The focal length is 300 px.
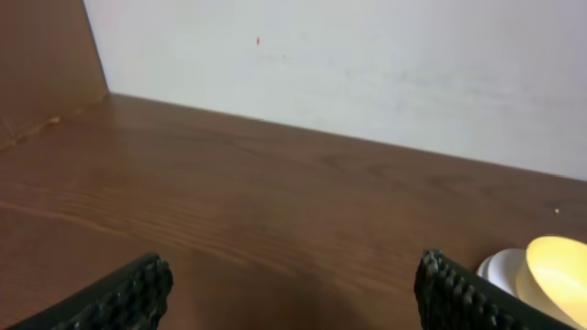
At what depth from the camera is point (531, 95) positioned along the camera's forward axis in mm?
516

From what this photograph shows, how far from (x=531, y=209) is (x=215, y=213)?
514 mm

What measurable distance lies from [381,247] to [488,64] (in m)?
0.367

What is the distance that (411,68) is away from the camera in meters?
0.526

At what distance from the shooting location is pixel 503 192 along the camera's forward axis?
52.4cm

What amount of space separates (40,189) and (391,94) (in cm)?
58.3

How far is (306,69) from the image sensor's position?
1.836 feet

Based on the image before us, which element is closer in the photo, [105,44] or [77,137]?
[77,137]

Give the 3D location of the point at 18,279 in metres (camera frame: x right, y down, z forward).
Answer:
(-0.293, 0.120, 0.312)

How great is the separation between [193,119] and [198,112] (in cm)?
3.0

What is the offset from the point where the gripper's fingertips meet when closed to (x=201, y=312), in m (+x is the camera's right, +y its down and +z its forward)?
(-0.096, 0.118, 0.210)

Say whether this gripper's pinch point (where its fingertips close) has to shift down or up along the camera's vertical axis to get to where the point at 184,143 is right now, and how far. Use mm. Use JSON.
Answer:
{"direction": "up", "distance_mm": 74}

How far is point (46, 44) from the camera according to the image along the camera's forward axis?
516 millimetres

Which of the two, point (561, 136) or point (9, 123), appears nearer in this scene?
point (9, 123)

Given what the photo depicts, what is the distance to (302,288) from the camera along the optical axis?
1.113 ft

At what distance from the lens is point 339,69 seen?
549mm

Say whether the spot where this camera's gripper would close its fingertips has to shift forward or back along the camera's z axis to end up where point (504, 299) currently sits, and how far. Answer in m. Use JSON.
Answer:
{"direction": "back", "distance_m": 0.033}

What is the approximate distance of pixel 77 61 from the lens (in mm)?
579

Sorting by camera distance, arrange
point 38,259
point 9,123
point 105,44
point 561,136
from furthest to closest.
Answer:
point 105,44
point 561,136
point 9,123
point 38,259

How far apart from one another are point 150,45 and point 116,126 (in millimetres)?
176

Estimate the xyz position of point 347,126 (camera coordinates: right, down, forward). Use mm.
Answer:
(105, -79, 613)

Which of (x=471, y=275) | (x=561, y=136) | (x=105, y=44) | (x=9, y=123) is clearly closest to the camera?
(x=471, y=275)

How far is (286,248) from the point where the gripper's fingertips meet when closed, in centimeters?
29.4

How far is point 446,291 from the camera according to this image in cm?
8.0

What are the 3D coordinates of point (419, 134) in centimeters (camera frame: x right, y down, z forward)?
(24.7, -6.2, 59.4)

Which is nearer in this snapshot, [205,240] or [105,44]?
[205,240]

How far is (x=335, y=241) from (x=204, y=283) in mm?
171
